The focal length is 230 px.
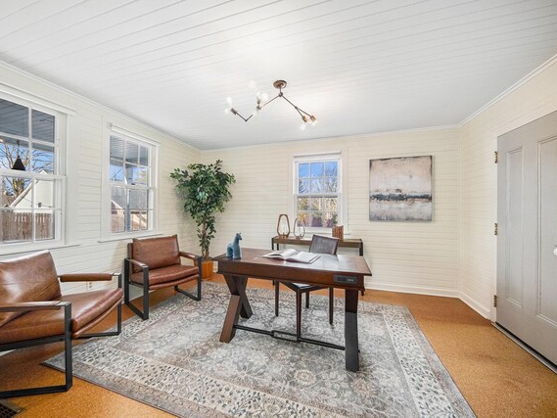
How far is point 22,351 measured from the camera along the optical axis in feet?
6.54

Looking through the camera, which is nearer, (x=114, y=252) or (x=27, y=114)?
(x=27, y=114)

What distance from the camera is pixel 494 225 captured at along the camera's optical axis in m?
2.72

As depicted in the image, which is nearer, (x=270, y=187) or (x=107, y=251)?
(x=107, y=251)

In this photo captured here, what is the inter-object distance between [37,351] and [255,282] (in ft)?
8.94

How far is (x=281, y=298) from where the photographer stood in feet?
10.9

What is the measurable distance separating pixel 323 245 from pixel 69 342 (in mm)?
2504

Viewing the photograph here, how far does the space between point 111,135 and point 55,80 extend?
808 millimetres

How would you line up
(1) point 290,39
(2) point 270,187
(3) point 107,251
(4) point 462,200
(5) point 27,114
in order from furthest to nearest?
(2) point 270,187
(4) point 462,200
(3) point 107,251
(5) point 27,114
(1) point 290,39

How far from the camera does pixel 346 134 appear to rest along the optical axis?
12.9ft

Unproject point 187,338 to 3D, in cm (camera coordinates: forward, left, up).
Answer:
(225, 91, -128)

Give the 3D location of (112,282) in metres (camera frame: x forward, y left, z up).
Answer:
(2.96, 2.21, -0.97)

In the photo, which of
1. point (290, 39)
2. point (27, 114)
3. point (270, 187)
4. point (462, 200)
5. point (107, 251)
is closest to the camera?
point (290, 39)

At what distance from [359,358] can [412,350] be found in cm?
52

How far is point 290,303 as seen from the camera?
10.2ft

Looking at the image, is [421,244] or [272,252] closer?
[272,252]

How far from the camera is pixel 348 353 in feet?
6.21

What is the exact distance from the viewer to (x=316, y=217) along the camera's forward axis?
4214 mm

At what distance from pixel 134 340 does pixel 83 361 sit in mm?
396

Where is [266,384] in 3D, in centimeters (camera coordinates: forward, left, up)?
(171, 9, -130)

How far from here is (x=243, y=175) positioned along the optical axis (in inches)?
180

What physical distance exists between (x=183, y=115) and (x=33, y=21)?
1.63 meters

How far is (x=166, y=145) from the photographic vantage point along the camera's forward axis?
3928mm
